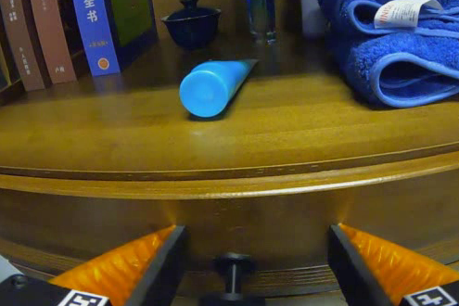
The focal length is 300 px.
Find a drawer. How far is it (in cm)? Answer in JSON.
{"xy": [250, 214], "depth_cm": 12.5}
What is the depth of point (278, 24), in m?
0.445
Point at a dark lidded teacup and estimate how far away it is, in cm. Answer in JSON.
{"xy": [192, 22], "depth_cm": 32.1}
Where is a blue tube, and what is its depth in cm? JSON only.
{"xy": [215, 84], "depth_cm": 17.6}
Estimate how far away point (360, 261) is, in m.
0.098
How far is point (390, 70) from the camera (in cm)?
17.5
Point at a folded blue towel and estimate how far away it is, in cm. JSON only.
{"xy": [431, 44], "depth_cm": 16.6}
